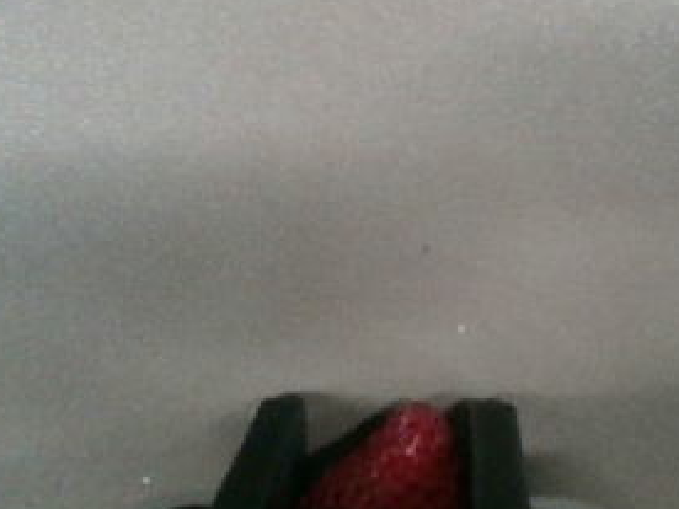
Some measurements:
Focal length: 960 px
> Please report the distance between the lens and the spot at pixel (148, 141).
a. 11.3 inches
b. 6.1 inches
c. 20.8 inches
b
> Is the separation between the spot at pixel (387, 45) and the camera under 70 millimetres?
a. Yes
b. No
b
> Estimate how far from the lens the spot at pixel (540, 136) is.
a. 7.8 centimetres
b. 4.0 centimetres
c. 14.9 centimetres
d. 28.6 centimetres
c
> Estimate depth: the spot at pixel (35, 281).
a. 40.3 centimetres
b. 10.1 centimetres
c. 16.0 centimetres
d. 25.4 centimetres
c
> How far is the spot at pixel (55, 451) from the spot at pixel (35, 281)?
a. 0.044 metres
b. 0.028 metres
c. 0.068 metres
b
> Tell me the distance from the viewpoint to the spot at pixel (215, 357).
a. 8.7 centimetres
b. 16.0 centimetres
b
